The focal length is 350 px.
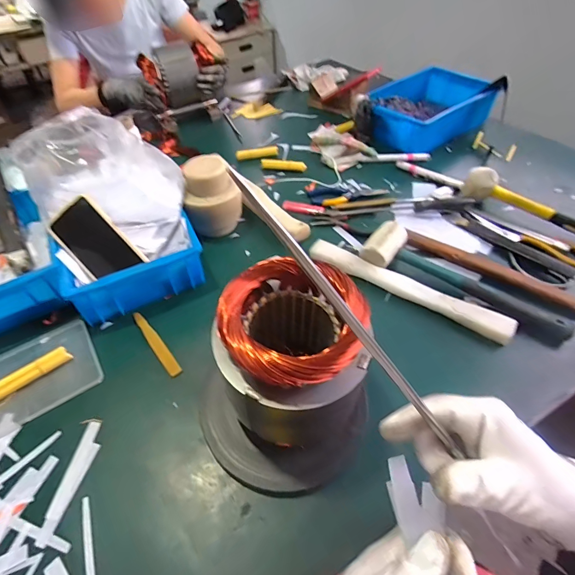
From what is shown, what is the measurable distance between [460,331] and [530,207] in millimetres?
301

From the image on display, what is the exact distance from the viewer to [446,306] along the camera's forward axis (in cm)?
51.5

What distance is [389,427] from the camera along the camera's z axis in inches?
9.90

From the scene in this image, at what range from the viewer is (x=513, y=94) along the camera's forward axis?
1.619 metres

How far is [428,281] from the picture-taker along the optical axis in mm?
567

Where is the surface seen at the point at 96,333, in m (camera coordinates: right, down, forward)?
(-0.284, 0.068, 0.505)

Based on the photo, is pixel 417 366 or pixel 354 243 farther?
pixel 354 243

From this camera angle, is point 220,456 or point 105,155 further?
point 105,155

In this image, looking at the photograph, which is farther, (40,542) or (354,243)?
(354,243)

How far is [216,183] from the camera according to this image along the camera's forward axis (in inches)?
22.71

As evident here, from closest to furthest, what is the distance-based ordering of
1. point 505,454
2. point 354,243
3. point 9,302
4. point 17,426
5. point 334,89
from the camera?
point 505,454
point 17,426
point 9,302
point 354,243
point 334,89

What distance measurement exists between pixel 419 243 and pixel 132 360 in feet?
1.613

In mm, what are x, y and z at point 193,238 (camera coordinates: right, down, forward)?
(-144, -76, 526)

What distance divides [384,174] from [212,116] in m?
0.542

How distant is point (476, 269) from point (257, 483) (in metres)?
0.446

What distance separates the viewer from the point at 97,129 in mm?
528

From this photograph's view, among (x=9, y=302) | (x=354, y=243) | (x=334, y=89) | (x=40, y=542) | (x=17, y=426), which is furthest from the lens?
(x=334, y=89)

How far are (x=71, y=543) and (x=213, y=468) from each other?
0.498ft

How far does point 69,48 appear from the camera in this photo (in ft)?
3.158

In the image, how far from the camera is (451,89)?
959mm

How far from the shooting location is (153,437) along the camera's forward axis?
1.357 ft

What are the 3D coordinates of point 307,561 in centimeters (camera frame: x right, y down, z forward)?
(1.8, 26.4, 36.1)

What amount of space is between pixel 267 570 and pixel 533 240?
61.7 centimetres
